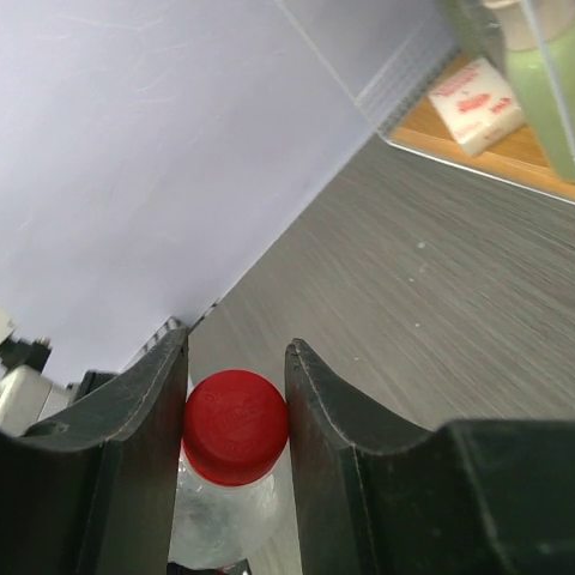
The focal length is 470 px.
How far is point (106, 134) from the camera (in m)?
0.629
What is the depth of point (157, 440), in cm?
9.5
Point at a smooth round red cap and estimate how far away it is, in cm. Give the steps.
Location: (236, 413)
Edges: (235, 370), (235, 485)
Apparent span = 485 - 370 = 115 px
True span ~ 3.1 cm
Depth = focal length * true span / apparent span = 470 * 3.1 / 115 = 12.7 cm
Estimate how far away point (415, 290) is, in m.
0.486
